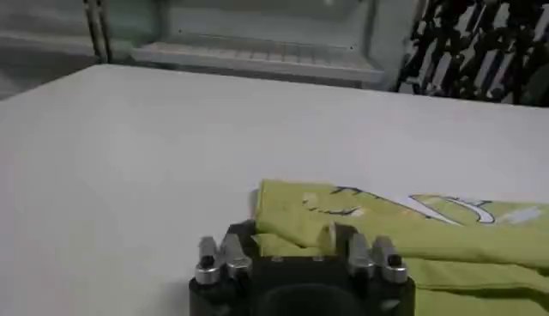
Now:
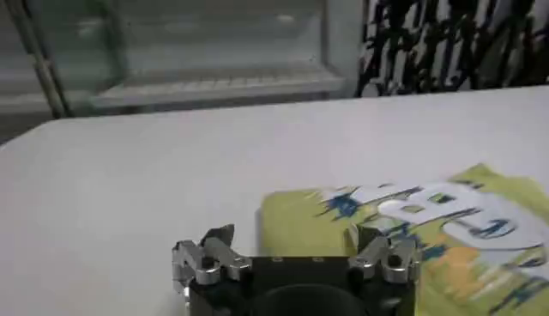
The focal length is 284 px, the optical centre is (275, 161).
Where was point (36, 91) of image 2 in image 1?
[84, 34]
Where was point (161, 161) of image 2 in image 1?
[204, 119]
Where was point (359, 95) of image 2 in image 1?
[397, 91]
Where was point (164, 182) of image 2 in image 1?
[206, 138]
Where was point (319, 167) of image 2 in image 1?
[353, 151]
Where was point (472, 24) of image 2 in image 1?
[529, 37]
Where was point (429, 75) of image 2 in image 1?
[471, 83]
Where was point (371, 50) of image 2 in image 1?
[416, 48]
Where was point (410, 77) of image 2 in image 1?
[451, 82]
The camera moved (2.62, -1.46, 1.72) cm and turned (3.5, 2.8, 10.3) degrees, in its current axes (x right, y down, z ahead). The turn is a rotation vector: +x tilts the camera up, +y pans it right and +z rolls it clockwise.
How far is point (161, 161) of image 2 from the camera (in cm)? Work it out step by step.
Same point in image 1: (204, 119)
Lens distortion: small
Corrected for the turn = (204, 119) rotated by (-3.5, -2.8, -10.3) degrees = (185, 151)
Disparity in x = 185 − 161 = 24 px
Pixels from centre = 185 − 275 = -90 px
Depth = (focal length × move right − pixels from centre × move ahead) / disparity = (284 × 2.62 − (-90) × 1.72) / 24 = (744.08 − (-154.8)) / 24 = 898.88 / 24 = 37.5 cm
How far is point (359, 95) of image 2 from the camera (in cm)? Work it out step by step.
Same point in image 1: (397, 91)
Lens distortion: small
Corrected for the turn = (397, 91) rotated by (-3.5, -2.8, -10.3) degrees = (367, 91)
Disparity in x = 367 − 359 = 8 px, too small to triangulate
Depth by eye ≈ 94.1 cm
